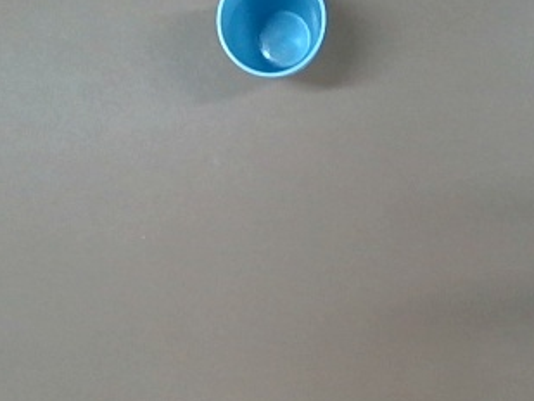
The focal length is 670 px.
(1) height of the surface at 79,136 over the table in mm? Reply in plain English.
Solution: Its height is 0 millimeters.
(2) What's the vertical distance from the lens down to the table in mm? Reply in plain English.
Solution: The camera is at 602 millimeters.
